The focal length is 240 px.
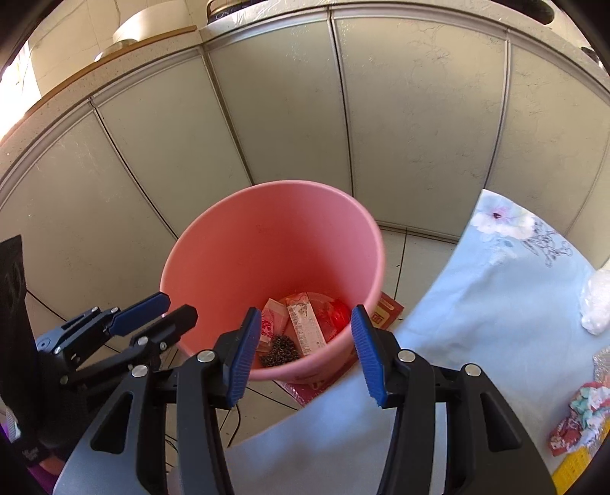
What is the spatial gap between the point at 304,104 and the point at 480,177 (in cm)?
50.9

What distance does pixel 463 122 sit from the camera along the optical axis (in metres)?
0.395

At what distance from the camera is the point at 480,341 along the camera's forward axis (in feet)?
0.425

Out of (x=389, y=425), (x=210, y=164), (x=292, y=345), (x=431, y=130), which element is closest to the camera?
(x=389, y=425)

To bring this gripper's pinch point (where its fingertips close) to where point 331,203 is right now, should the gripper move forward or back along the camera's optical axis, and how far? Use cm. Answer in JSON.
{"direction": "forward", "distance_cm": 12.9}

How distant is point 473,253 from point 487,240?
0.025 m

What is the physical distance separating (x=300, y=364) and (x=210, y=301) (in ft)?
0.602

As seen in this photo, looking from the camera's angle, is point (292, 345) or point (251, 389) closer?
point (292, 345)

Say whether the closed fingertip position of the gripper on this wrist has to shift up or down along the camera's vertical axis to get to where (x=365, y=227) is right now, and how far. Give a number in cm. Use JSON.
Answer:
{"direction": "up", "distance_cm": 6.0}

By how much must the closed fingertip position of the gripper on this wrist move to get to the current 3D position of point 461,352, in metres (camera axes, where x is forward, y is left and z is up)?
(0.001, -0.110, -0.036)

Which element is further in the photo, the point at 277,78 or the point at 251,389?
the point at 251,389

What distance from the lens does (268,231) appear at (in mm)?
322

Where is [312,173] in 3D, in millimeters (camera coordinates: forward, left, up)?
(717, -21, 247)

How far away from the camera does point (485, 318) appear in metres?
0.137

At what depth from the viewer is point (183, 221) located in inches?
23.11

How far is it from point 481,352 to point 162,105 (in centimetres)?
71.3

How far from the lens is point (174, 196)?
0.539m

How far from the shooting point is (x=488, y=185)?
0.480 meters

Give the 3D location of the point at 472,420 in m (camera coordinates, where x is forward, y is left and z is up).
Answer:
(0.042, -0.049, -0.049)

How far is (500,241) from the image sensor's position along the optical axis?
0.169 m

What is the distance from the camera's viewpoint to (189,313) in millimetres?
144

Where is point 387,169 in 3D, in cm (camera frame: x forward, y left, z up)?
(59.9, -22.7, 22.8)

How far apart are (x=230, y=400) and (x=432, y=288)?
18.3cm

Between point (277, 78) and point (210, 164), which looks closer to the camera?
point (277, 78)

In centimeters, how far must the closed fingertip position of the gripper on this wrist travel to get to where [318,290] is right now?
27.8

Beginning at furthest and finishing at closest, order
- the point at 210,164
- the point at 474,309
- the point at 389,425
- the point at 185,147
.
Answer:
the point at 210,164 > the point at 185,147 > the point at 474,309 > the point at 389,425

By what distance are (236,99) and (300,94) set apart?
209mm
